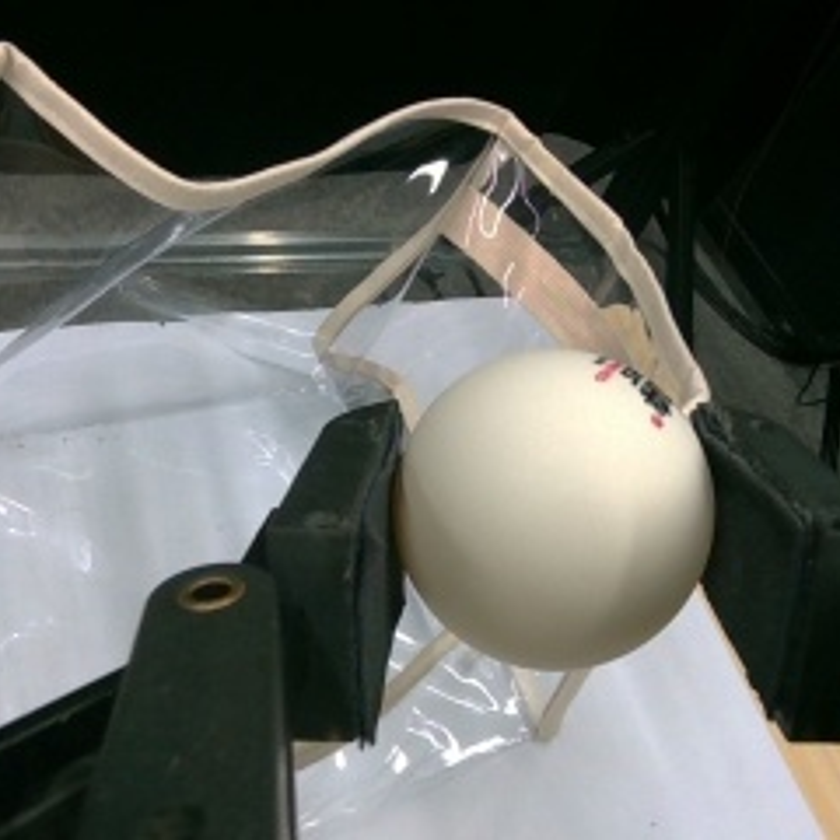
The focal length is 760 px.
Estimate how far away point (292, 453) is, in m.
0.39
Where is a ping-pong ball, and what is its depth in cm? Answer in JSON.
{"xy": [554, 481], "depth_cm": 8.4}
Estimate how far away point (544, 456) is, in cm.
8.5
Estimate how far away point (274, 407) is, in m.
0.41
